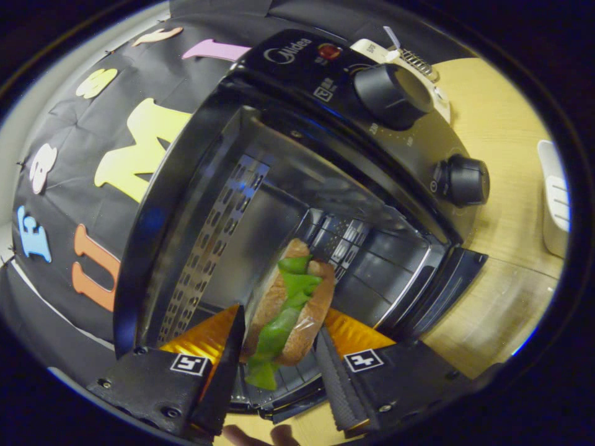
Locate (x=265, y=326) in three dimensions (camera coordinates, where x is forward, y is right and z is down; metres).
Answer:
(0.094, -0.015, 0.064)

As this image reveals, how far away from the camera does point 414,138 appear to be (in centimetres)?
7.2

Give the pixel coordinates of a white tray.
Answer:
(553, 198)

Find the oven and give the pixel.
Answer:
(339, 67)

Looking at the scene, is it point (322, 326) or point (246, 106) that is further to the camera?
point (322, 326)

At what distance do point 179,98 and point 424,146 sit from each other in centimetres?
65.8

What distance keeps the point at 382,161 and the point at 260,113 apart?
5.4 centimetres

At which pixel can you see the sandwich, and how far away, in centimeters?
(289, 310), 9.9 centimeters

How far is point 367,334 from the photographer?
8.6cm

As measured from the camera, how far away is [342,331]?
0.092 m

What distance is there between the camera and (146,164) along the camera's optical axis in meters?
0.425

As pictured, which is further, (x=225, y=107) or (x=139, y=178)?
(x=139, y=178)

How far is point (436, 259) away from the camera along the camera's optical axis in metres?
0.110

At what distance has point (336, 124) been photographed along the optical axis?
0.066 m

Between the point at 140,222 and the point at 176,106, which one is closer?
the point at 140,222

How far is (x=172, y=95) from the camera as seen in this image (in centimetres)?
40.3

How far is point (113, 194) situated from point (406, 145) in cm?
68.3

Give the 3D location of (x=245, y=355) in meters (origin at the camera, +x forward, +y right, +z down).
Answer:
(0.087, -0.026, 0.086)

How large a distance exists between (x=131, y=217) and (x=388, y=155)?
0.621m

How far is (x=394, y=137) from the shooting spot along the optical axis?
6.9 centimetres
